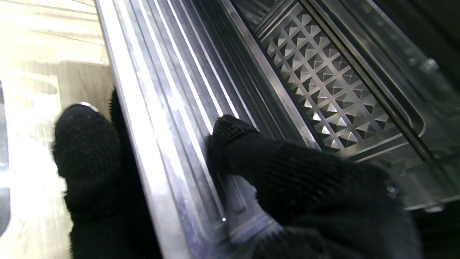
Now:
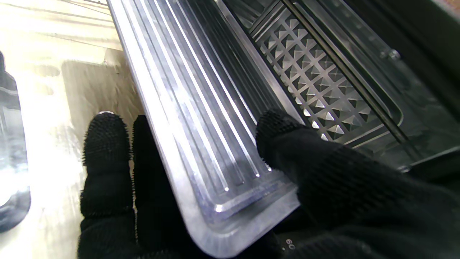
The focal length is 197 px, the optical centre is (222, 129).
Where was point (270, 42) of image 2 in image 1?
[280, 39]
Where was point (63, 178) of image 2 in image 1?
[47, 189]
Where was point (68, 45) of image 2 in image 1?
[62, 42]
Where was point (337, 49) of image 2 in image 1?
[353, 49]
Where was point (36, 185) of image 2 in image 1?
[18, 197]
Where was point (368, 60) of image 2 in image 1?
[389, 61]
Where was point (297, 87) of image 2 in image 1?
[308, 89]
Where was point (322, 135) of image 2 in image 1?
[333, 142]
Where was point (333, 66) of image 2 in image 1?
[348, 67]
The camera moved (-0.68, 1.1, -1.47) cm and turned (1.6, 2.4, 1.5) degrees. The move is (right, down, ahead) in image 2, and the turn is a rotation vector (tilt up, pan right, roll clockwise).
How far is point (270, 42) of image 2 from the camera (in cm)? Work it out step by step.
In image 1: (280, 39)
Lens distortion: small
Without the rotation = (280, 39) rotated by (-1.6, -2.4, -1.5) degrees = (268, 45)
Shift in y = 45 − 42 = 3 px, too small to triangulate
Depth by eye ≈ 30.2 cm
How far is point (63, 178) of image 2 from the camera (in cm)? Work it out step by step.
In image 1: (47, 189)
Lens distortion: small
Without the rotation = (47, 189) rotated by (-1.6, -2.4, -1.5) degrees = (32, 203)
Shift in x = 32 − 63 = -31 px
Pixels from centre = 32 − 222 = -190 px
Depth = (focal length × move right − pixels from centre × move ahead) ÷ shift = (197 × (-0.68) − (-190) × (-1.47)) ÷ (-31) = (-133.96 − 279.3) ÷ (-31) = -413.26 ÷ (-31) = 13.3 cm
